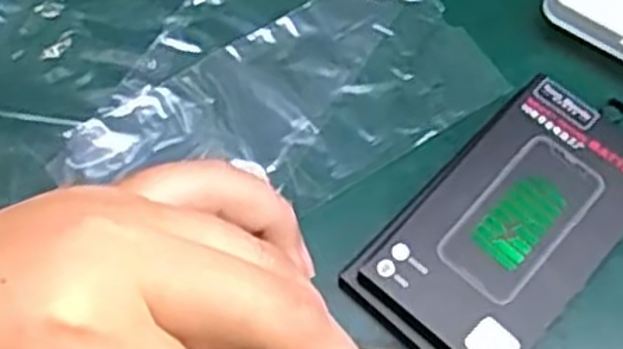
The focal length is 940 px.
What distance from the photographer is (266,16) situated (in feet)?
1.630

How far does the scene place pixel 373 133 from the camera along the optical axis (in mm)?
471

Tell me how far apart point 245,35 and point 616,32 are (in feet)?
0.611

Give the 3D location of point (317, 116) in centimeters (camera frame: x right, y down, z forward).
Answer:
(0.3, -2.9, 47.5)

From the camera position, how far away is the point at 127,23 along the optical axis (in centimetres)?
49.9

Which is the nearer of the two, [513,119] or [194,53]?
[513,119]

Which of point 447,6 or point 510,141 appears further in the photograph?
point 447,6

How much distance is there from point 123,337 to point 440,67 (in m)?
0.329

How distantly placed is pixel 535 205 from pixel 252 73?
0.524 feet

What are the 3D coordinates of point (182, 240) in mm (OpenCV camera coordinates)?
(-28, 14, 204)

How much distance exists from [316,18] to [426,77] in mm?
67

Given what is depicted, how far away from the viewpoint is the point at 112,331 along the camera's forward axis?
18.3 cm

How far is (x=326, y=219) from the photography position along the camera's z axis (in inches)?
17.59

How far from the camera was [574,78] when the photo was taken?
0.465 metres

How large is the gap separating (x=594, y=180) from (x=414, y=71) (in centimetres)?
11.0

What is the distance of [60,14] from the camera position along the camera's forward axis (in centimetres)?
50.2

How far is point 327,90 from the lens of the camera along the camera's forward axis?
0.481 metres

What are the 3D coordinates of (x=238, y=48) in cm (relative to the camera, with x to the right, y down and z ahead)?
(-3.8, -6.5, 48.7)

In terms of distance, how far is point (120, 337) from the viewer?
0.183 meters

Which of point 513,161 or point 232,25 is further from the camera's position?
point 232,25

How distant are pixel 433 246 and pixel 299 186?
7.8cm
